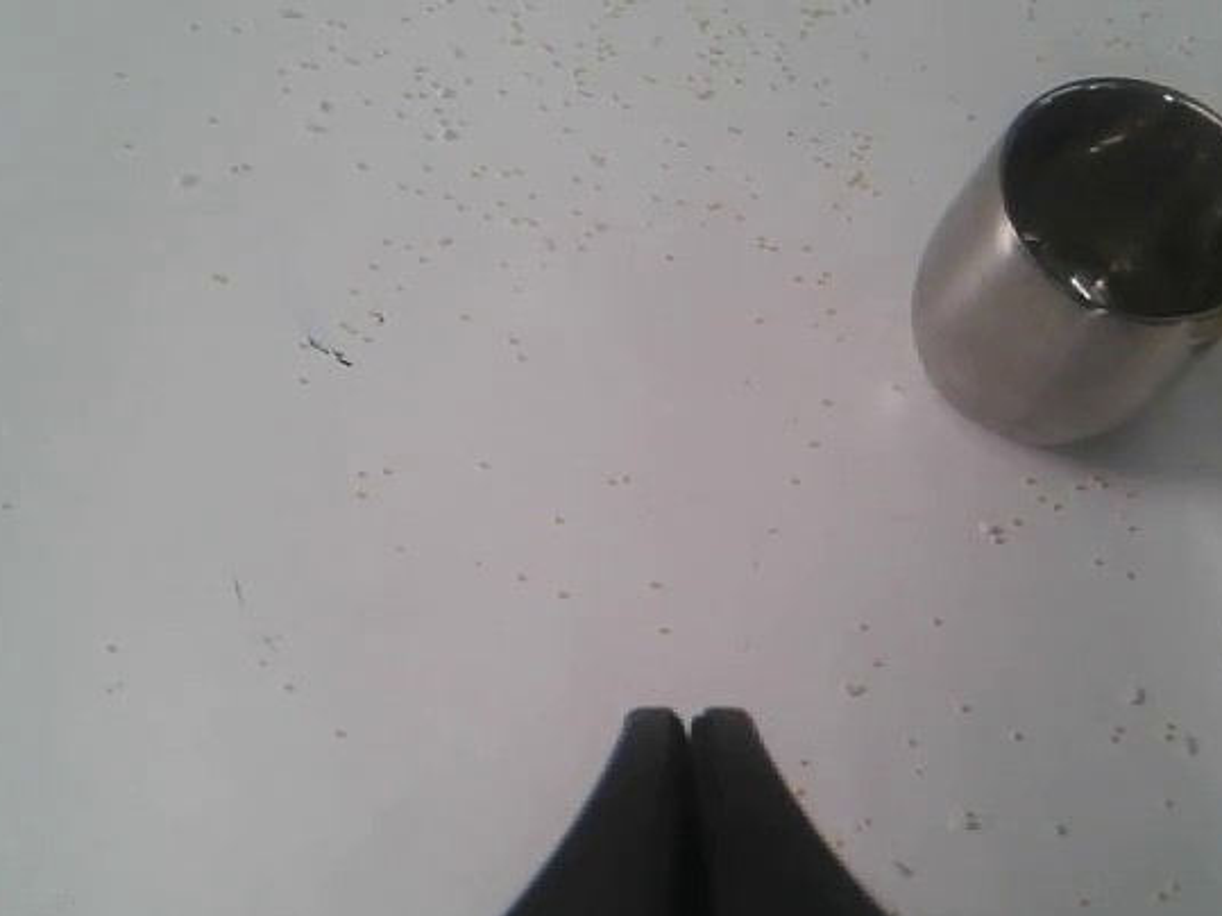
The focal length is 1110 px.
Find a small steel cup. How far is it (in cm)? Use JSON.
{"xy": [1109, 239], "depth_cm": 29.6}
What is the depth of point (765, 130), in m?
0.343
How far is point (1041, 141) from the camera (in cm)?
26.8
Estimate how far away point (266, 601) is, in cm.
27.3
